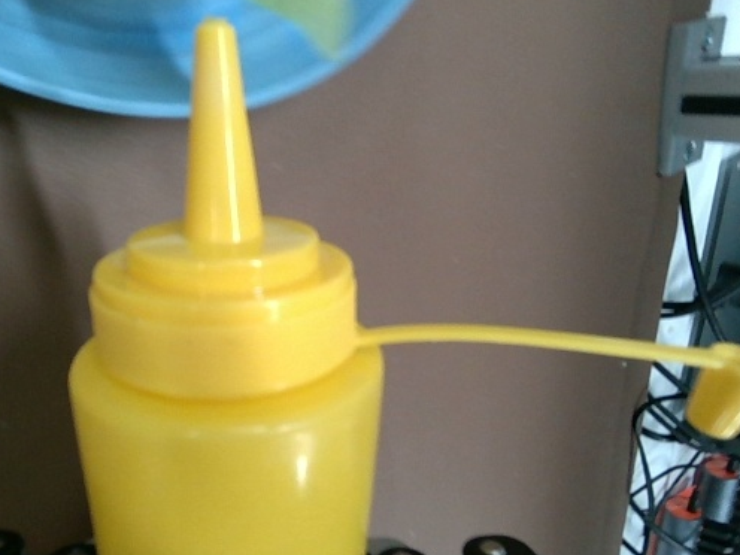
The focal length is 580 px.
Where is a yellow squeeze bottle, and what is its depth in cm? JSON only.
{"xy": [226, 385], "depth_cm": 8.0}
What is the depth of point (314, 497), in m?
0.08
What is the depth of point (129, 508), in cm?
8.3
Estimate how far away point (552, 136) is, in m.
0.28
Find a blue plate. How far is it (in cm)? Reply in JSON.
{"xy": [90, 29], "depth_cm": 13.7}
